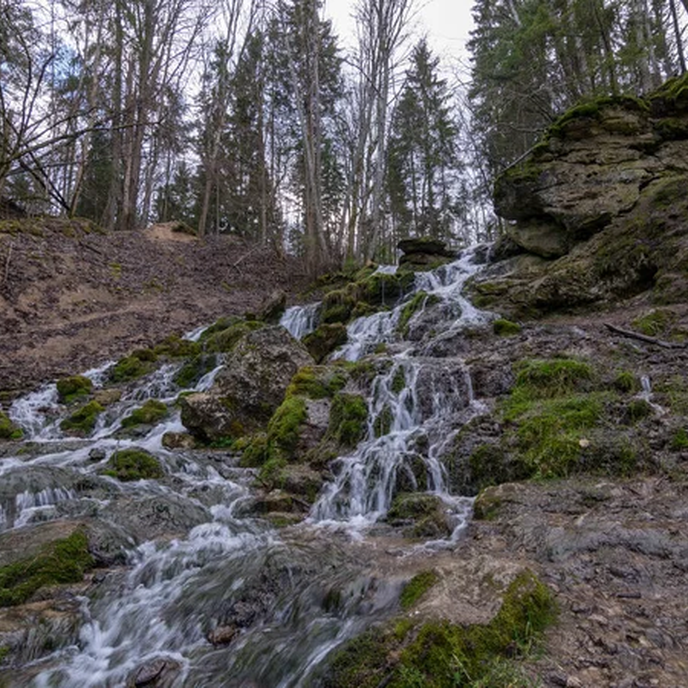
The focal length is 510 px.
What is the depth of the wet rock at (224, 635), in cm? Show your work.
Opposite edges: (207, 635), (236, 635)
Actual span ≈ 17.9 cm
Span in pixels = 236 - 207 = 29 px
Depth = focal length · actual span / span in pixels = 510 · 17.9 / 29 = 314.8 cm
